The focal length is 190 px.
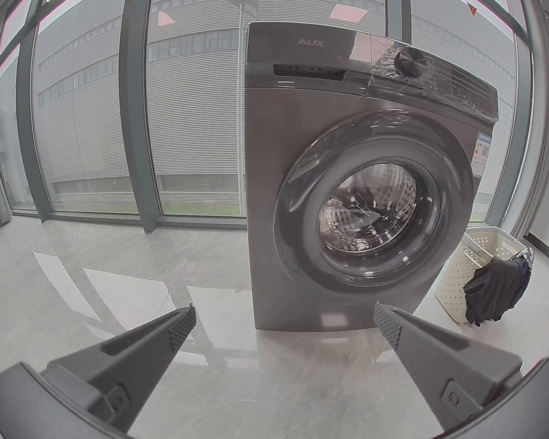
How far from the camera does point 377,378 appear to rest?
45.4cm

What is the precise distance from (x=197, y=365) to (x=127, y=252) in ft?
2.686

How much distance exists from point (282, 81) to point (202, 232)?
108.5 cm

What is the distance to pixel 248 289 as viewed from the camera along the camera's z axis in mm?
808

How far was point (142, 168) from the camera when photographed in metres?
1.024

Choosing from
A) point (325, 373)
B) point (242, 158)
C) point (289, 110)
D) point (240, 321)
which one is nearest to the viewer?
point (289, 110)

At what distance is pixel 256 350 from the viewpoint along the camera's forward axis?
56.6cm

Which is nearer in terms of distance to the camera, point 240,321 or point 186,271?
point 240,321

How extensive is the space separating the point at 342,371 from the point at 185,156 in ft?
4.252

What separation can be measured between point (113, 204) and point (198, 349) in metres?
1.301

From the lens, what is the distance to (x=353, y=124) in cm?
29.6

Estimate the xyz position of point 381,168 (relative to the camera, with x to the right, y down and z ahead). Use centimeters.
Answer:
(21.8, -10.4, 35.1)

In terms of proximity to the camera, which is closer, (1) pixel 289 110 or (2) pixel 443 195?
(1) pixel 289 110

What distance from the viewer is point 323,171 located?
325 mm

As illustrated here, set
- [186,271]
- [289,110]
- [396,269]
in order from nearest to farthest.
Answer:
[289,110]
[396,269]
[186,271]

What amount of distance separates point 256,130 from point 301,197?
5.76 inches

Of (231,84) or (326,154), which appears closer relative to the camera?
(326,154)

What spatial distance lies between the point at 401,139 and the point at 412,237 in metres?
0.275

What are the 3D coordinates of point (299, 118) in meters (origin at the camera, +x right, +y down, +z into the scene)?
(0.043, -0.175, 0.305)

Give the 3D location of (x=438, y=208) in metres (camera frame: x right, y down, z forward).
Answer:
(0.380, -0.023, 0.358)

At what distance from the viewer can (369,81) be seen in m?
0.258

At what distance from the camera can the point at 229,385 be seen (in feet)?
1.496

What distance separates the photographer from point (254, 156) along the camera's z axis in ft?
1.130
